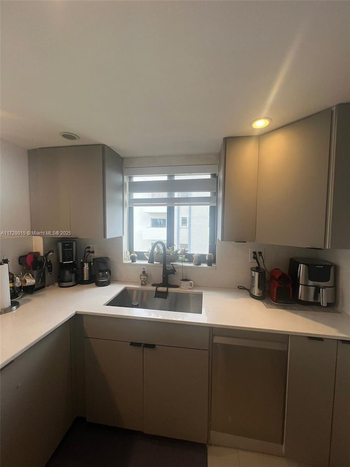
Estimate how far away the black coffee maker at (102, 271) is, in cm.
178.1
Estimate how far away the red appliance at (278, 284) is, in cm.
138.2
